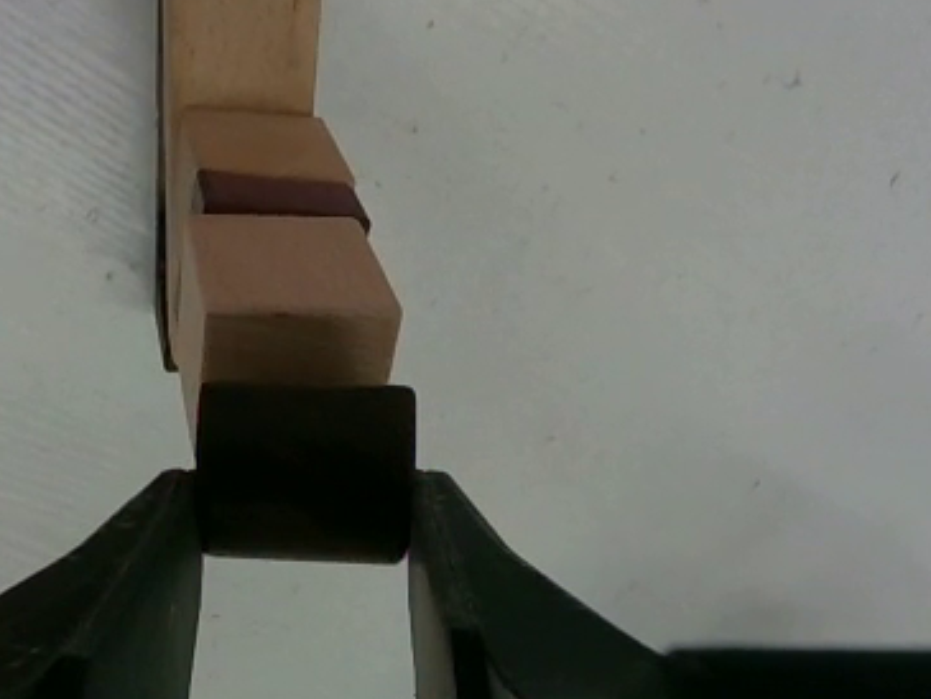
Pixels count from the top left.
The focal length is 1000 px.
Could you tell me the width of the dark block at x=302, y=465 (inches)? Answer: The width across the dark block at x=302, y=465 works out to 1.2 inches.
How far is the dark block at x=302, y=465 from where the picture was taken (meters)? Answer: From where the picture was taken, the dark block at x=302, y=465 is about 0.143 meters away.
